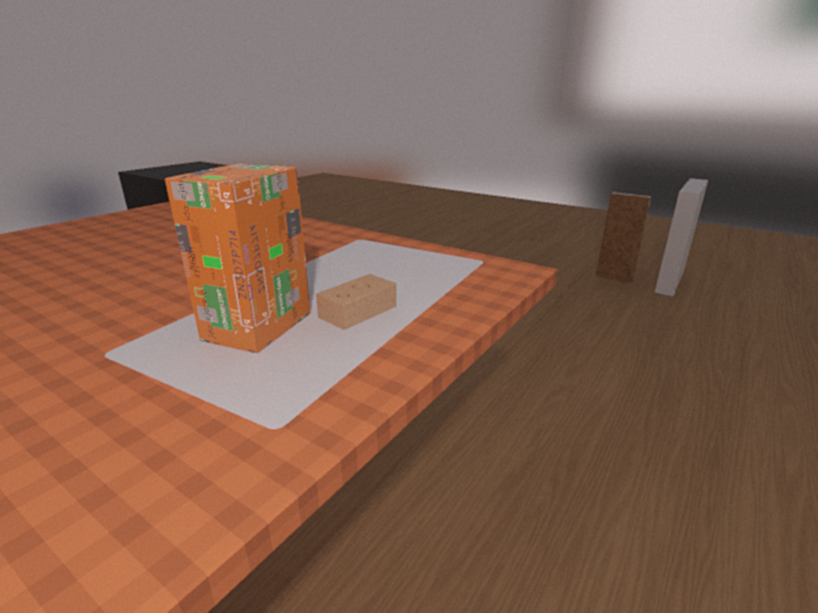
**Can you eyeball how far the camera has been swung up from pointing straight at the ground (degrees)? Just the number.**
65

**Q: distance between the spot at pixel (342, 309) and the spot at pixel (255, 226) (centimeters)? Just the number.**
13.2

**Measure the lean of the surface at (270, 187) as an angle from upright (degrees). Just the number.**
0

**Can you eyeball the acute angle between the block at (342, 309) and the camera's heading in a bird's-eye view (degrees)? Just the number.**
42

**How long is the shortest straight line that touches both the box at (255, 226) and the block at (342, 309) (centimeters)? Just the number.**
1.4

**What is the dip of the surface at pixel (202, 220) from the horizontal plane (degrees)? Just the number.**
90

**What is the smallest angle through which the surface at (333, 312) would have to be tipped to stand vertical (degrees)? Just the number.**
0

